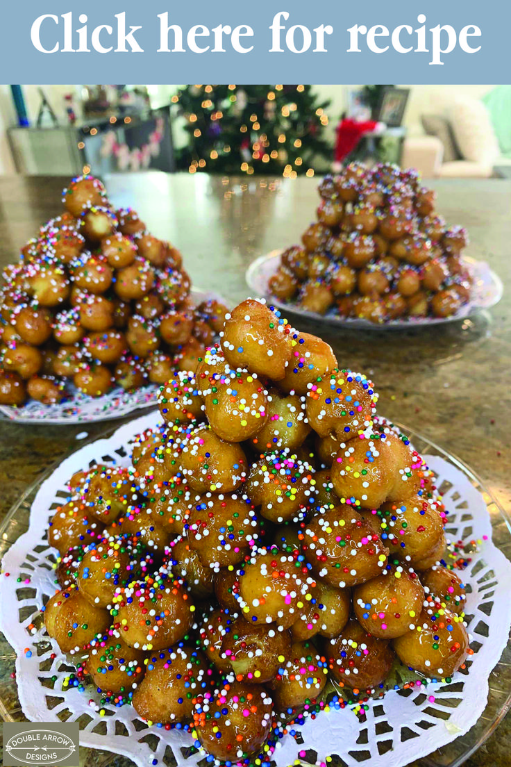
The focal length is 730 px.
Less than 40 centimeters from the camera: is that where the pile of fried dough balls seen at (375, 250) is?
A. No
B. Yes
A
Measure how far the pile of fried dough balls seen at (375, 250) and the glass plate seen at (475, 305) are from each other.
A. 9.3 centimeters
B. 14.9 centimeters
A
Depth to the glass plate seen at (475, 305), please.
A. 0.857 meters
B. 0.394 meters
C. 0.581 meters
C
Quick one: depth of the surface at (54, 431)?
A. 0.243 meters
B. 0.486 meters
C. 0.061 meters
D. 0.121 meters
B
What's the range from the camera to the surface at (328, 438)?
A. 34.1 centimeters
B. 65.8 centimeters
A
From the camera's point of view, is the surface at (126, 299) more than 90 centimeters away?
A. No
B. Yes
A
